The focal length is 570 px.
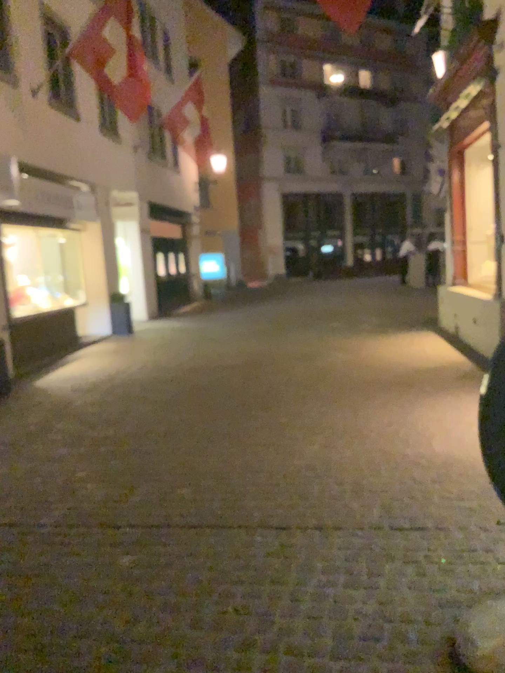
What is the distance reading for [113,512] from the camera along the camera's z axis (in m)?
3.56

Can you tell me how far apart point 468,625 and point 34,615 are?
1874mm

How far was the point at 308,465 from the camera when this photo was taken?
3953 mm

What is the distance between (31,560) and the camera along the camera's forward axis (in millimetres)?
3104

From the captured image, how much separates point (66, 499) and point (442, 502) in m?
2.42

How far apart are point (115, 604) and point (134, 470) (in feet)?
5.47

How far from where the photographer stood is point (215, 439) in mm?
4754

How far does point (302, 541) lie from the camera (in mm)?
2930

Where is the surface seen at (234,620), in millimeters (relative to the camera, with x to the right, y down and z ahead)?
(-72, 1214, 2379)

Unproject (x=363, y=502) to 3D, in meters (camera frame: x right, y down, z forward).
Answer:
(0.64, 1.00, 3.29)

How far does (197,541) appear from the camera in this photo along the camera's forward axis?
10.1 feet

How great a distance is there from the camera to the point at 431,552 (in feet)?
8.80

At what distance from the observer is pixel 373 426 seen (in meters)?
4.55

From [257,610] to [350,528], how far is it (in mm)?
779

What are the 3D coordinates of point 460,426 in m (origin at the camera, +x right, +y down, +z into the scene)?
(1.55, 0.72, 4.25)

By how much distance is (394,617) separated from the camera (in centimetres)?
227
